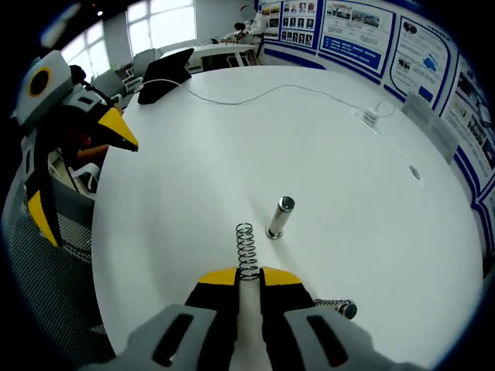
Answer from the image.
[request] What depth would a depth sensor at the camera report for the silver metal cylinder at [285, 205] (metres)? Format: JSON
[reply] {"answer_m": 0.108}
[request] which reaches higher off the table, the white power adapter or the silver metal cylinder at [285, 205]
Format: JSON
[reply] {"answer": "silver metal cylinder"}
